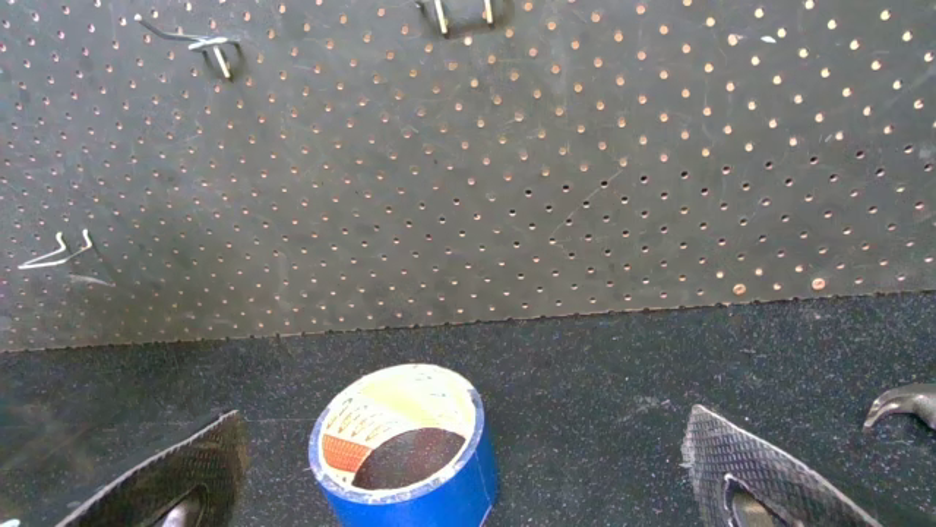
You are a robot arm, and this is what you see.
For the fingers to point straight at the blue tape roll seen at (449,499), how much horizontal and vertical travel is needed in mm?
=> left 8; down 119
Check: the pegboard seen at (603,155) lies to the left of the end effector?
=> no
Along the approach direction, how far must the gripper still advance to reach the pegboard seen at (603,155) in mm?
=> 239
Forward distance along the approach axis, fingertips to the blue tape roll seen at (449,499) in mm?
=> 66
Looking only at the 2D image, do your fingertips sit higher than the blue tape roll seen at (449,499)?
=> yes
